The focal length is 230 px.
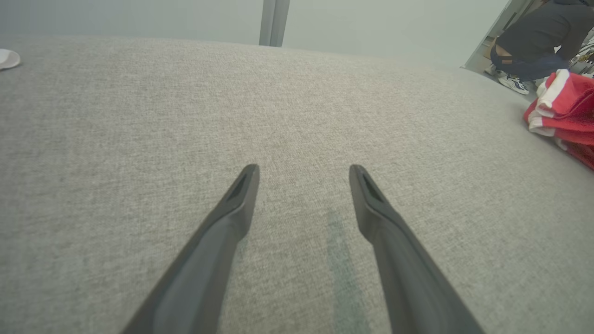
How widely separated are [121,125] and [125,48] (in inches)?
4.87

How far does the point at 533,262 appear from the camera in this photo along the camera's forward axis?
0.132 metres

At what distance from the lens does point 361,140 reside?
0.170 metres

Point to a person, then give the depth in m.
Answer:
(538, 41), 1.648 m

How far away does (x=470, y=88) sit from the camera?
0.354m

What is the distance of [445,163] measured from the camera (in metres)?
0.176

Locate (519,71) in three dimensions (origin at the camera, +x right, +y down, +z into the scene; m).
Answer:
(1.906, -0.756, 1.838)

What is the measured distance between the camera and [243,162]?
0.129m

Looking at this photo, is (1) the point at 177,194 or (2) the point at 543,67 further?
(2) the point at 543,67

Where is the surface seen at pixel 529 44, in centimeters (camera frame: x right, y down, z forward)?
(185.8, -92.2, 169.4)

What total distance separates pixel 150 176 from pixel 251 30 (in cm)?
57.9

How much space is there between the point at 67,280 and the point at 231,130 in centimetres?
10.2

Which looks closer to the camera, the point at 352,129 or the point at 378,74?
the point at 352,129

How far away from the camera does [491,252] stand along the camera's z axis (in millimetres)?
128

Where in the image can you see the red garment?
(564, 107)

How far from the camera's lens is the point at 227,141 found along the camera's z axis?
13.8 centimetres

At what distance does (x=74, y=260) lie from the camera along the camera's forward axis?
7.9 centimetres

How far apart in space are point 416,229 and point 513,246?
0.072 metres

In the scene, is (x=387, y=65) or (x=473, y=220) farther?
(x=387, y=65)
